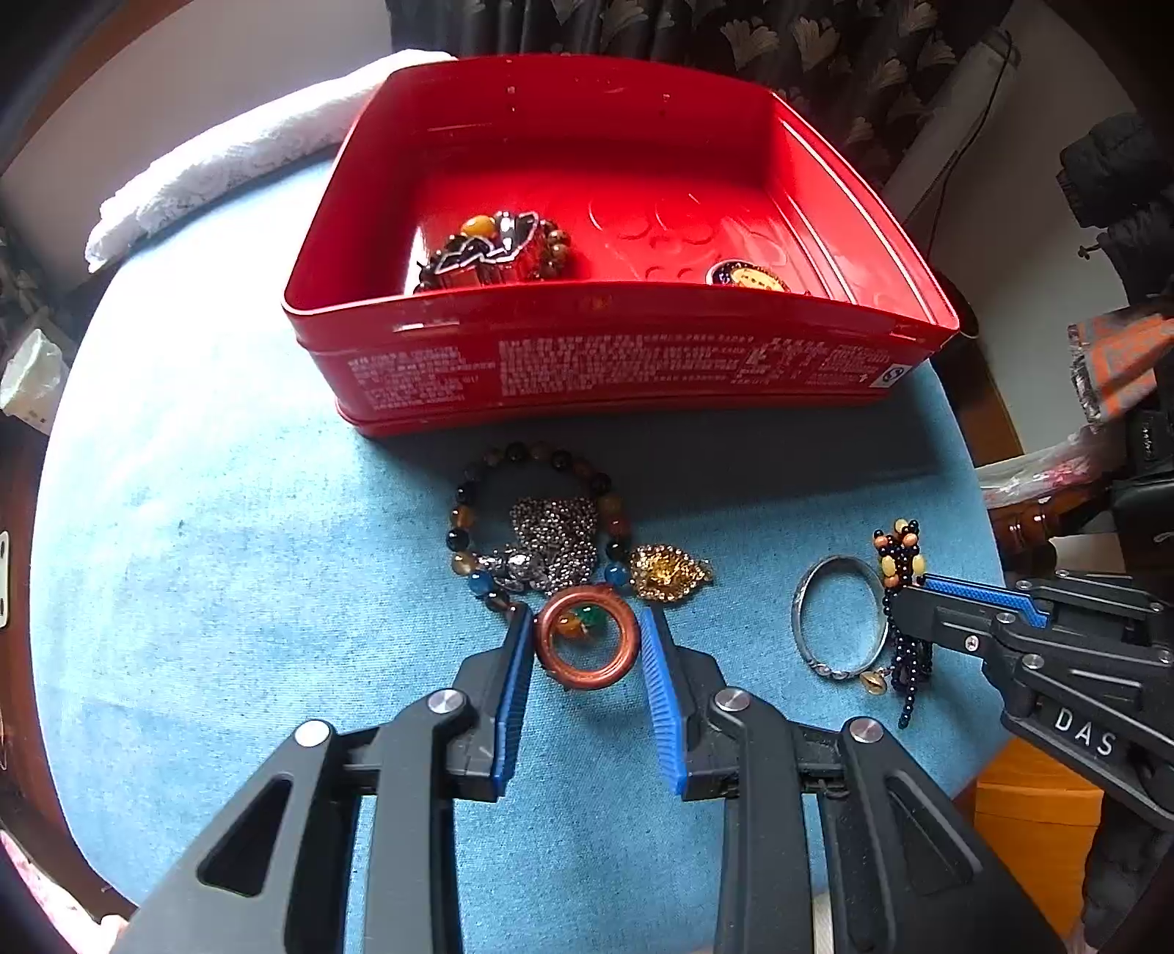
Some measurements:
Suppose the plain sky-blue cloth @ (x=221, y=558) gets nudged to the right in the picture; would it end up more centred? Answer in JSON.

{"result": "yes"}

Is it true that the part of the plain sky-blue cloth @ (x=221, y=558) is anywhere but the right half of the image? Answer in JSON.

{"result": "yes"}

